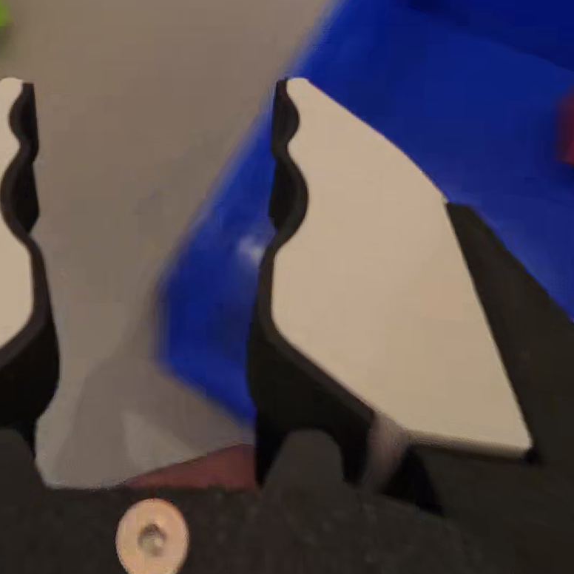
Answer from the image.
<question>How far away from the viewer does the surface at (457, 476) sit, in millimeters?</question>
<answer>Depth: 69 millimeters.</answer>
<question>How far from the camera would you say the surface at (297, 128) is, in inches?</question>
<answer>The depth is 4.2 inches.</answer>
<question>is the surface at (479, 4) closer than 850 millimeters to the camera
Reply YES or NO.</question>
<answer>YES</answer>
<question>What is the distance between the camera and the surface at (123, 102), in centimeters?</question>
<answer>Its depth is about 31.2 centimeters.</answer>
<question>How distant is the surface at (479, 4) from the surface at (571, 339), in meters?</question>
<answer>Straight line: 0.338 meters.</answer>
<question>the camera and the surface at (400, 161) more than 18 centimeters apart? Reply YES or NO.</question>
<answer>NO</answer>
